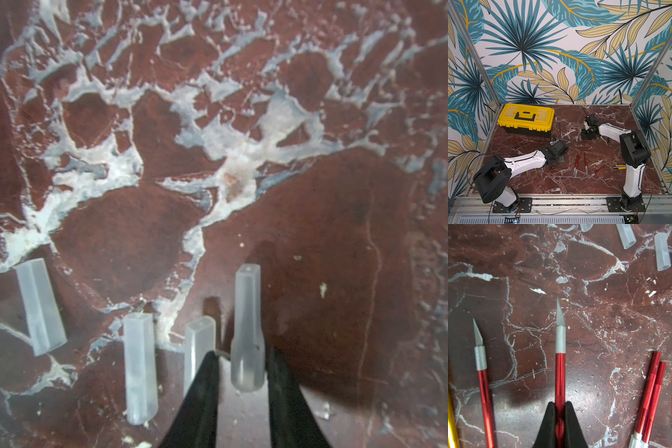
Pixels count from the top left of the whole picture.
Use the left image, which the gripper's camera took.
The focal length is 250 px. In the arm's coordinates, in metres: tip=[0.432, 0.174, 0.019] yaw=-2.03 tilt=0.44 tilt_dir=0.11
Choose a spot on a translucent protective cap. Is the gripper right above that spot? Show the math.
Translucent protective cap: at (248, 310)
Spot straight below the gripper: (242, 363)
Error right in the picture ≈ 0.003 m
Error up in the picture ≈ 0.021 m
Picture right, in the arm's axes = (cos(yaw), sin(yaw)) = (cos(-2.03), sin(-2.03)) = (-0.443, -0.896)
Picture up, in the arm's axes = (-sin(yaw), cos(yaw)) = (0.896, -0.443)
Move = error right × picture right + error up × picture up = 0.003 × (-0.443, -0.896) + 0.021 × (0.896, -0.443) = (0.017, -0.012) m
Target = tip + move = (0.432, 0.174) + (0.017, -0.012) = (0.449, 0.162) m
Distance to move = √(0.017² + (-0.012)²) = 0.021 m
Lined up (within 0.02 m)? 0.021 ≥ 0.02, so no
